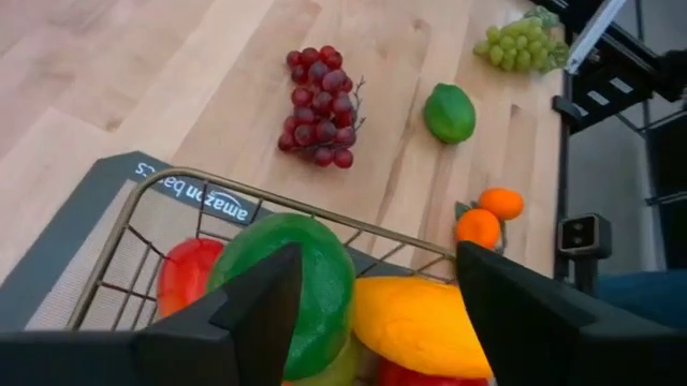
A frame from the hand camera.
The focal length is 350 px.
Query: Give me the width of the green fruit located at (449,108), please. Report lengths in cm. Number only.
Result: 6.2
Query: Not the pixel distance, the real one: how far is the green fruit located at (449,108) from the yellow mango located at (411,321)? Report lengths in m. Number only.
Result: 0.250
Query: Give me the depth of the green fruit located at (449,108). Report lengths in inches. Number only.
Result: 14.7
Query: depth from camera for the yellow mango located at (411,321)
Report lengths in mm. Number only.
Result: 199
